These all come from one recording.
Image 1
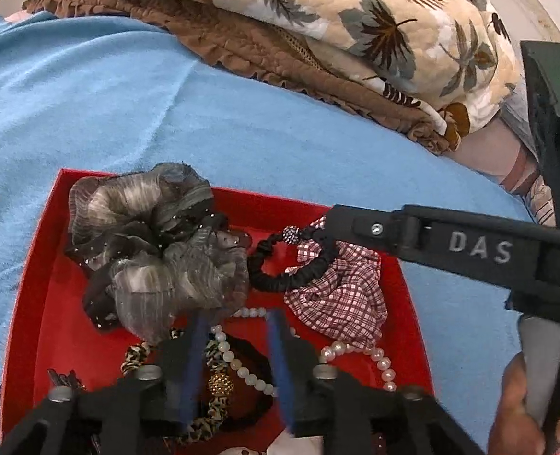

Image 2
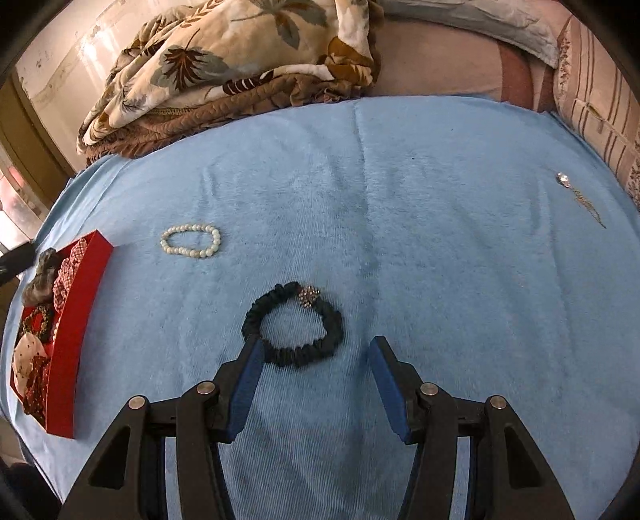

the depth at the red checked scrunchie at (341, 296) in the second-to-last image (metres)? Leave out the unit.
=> 0.17
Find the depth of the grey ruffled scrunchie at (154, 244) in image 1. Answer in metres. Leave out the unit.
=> 0.13
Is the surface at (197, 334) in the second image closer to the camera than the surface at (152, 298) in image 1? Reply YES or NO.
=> NO
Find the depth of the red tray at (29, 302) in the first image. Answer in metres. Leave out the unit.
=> 0.10
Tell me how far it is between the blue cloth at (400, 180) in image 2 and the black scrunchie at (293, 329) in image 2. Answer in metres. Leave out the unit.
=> 0.15
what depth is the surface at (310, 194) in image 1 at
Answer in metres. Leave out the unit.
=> 0.27
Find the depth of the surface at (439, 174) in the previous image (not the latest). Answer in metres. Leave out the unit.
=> 0.45
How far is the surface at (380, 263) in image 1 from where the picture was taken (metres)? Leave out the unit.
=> 0.21
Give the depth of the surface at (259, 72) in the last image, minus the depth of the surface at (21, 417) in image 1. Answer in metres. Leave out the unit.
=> 0.21
